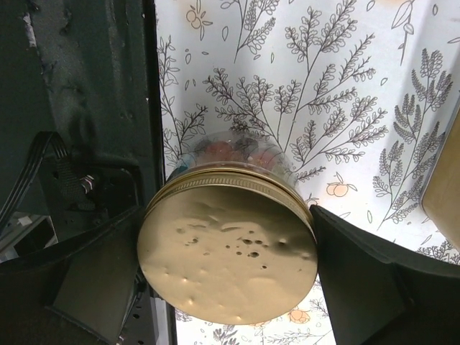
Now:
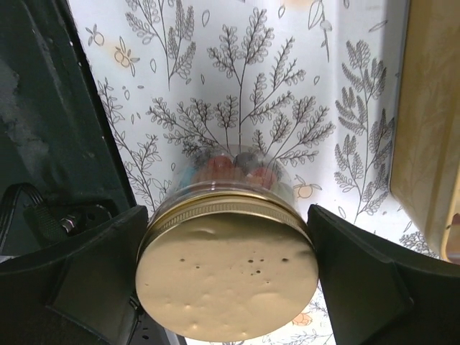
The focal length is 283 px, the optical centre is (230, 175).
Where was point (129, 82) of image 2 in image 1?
[194, 45]
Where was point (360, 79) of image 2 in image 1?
[425, 88]
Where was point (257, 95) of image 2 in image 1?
[322, 86]
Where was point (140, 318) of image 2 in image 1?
[139, 295]
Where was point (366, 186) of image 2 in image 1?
[400, 194]
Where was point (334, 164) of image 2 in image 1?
[376, 167]
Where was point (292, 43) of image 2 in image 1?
[371, 39]
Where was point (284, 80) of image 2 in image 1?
[352, 75]
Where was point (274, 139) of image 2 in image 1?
[326, 133]
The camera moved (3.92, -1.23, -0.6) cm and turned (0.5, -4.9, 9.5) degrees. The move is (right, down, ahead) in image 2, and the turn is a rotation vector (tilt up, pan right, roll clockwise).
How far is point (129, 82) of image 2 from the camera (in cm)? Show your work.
Same point in image 1: (194, 45)
Lens distortion: small
Corrected for the turn = (194, 45) rotated by (-0.5, 4.9, -9.5) degrees = (198, 55)
Parallax in x = 198 − 129 = 69 px
Pixels from centre = 198 − 230 = -32 px
Depth = (focal length × move right − pixels from centre × move ahead) ÷ parallax = (283 × 3.92 − (-32) × (-0.6)) ÷ 69 = (1109.36 − 19.2) ÷ 69 = 1090.16 ÷ 69 = 15.8 cm
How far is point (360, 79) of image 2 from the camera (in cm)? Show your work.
Same point in image 1: (425, 88)
Lens distortion: small
Corrected for the turn = (425, 88) rotated by (-0.5, 4.9, -9.5) degrees = (444, 50)
Parallax in x = 444 − 360 = 84 px
Pixels from centre = 444 − 230 = 214 px
Depth = (focal length × move right − pixels from centre × move ahead) ÷ parallax = (283 × 3.92 − 214 × (-0.6)) ÷ 84 = (1109.36 − (-128.4)) ÷ 84 = 1237.76 ÷ 84 = 14.7 cm
